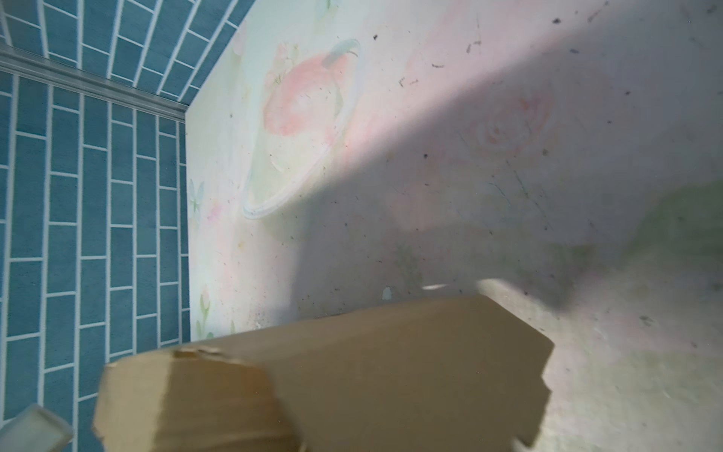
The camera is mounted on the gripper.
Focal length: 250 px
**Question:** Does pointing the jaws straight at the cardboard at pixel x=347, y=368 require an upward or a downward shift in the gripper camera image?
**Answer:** up

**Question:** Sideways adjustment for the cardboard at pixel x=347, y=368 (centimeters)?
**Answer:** left: 0.4 cm

